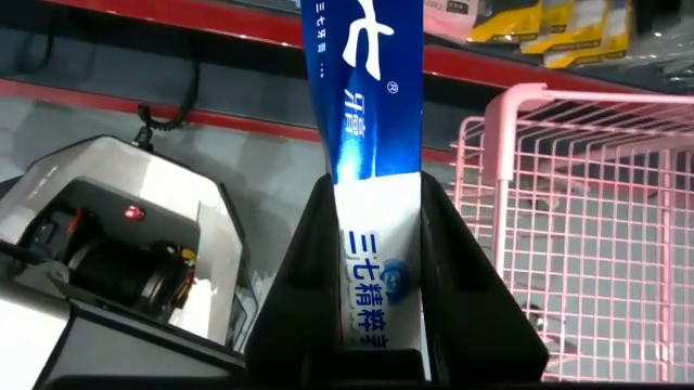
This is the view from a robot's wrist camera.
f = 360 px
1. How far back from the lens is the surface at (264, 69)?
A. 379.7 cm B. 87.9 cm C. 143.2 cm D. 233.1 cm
B
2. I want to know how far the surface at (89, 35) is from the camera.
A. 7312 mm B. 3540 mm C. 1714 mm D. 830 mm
D
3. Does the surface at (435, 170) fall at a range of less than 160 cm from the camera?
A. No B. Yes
B
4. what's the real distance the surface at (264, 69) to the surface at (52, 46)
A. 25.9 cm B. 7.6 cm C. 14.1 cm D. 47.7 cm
D
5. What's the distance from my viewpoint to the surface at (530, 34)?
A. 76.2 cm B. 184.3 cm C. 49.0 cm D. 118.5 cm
C
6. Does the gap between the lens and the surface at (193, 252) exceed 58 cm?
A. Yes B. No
A
